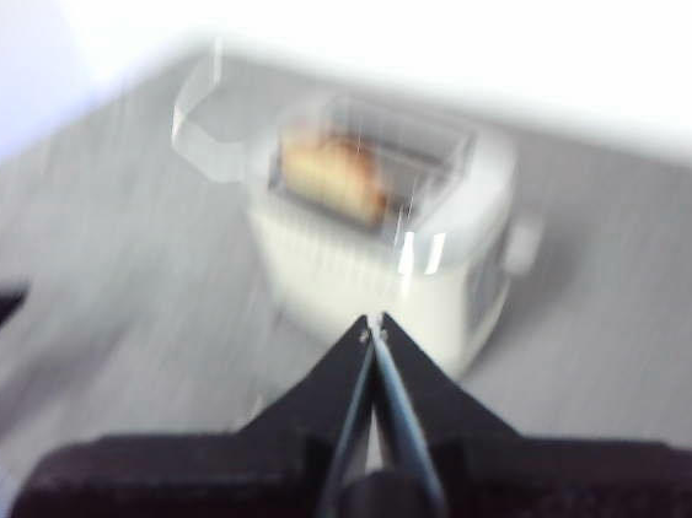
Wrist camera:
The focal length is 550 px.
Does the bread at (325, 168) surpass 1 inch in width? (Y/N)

Y

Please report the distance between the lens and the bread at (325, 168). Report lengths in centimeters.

48.8

